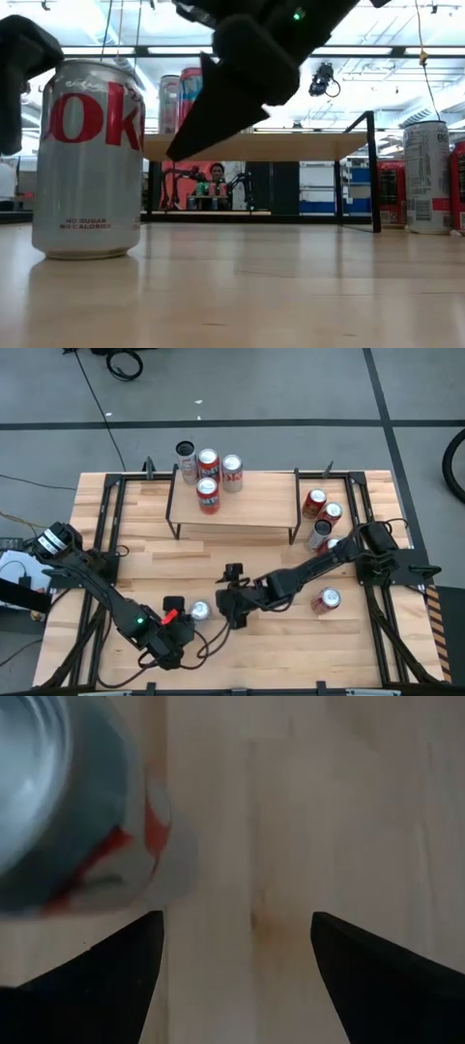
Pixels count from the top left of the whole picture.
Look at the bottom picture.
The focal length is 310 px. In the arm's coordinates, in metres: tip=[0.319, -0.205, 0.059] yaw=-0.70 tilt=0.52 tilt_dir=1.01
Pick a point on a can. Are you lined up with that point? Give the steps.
Can: at (16, 792)
Going straight down, the gripper lands at: (239, 927)
Offset right in the picture ≈ -0.043 m
Offset up in the picture ≈ 0.026 m
Picture right, in the arm's axes = (cos(yaw), sin(yaw)) = (cos(-0.70), sin(-0.70)) = (0.765, -0.644)
Picture up, in the arm's axes = (-sin(yaw), cos(yaw)) = (0.644, 0.765)
Move = offset right · picture right + offset up · picture up = -0.043 · (0.765, -0.644) + 0.026 · (0.644, 0.765) = (-0.016, 0.048) m
New position = tip + move = (0.319, -0.205) + (-0.016, 0.048) = (0.303, -0.157) m
Distance to move = √((-0.016)² + 0.048²) = 0.051 m
Lined up (within 0.02 m)? 0.051 ≥ 0.02, so no
